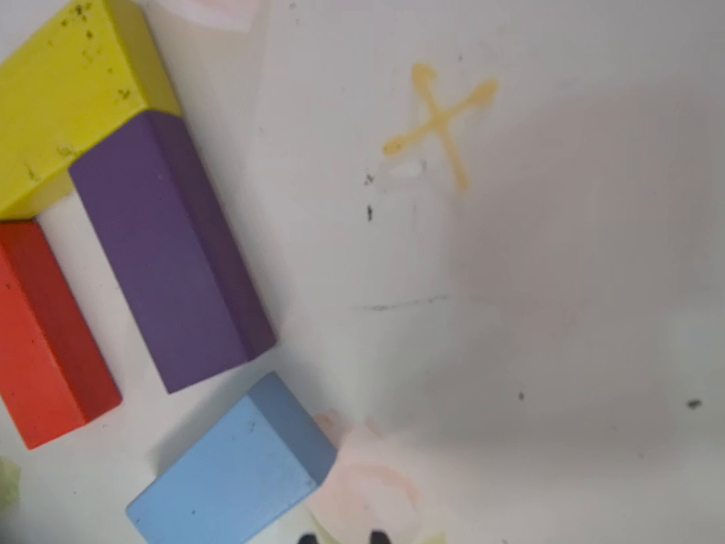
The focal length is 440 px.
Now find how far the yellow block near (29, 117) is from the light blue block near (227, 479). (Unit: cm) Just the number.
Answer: 10.0
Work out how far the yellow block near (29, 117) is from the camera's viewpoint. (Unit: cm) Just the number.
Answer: 11.2
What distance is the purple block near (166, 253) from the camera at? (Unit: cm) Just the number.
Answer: 10.7
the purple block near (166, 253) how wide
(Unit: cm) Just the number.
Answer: 3.1
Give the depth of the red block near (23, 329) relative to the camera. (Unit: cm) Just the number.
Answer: 12.8
